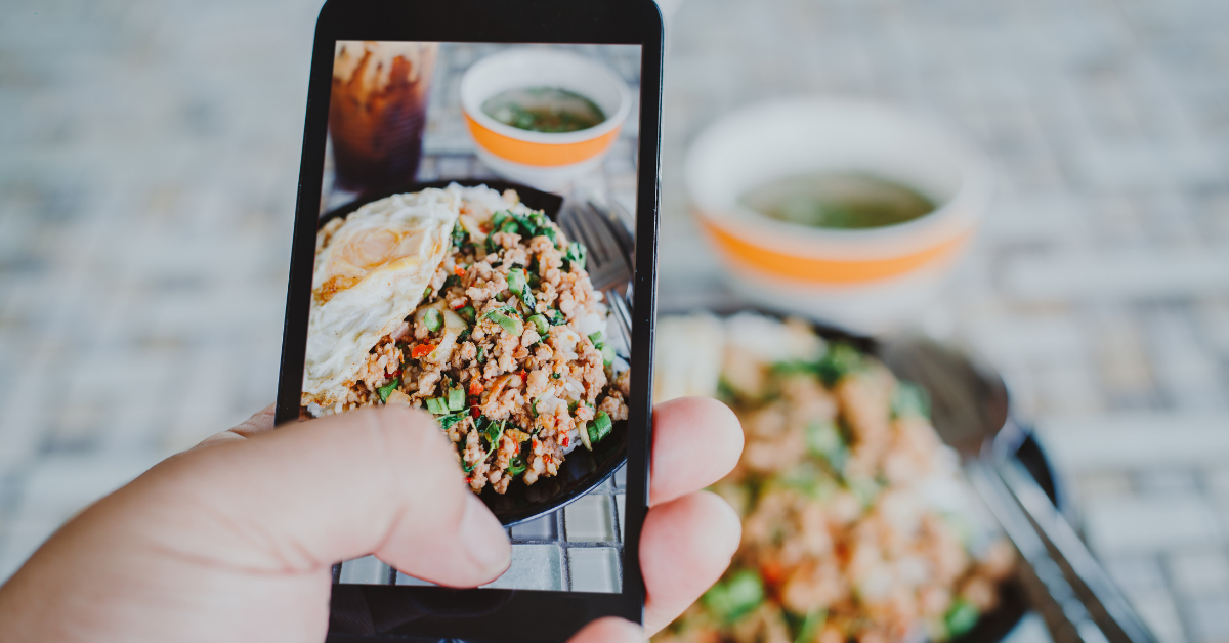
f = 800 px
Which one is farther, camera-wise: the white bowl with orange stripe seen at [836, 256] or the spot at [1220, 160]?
The spot at [1220, 160].
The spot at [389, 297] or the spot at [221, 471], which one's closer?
The spot at [221, 471], it seems.
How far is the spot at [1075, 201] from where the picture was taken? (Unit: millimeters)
It's 396 millimetres away.
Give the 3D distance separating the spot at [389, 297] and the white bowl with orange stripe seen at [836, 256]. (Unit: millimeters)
The distance is about 160 millimetres.
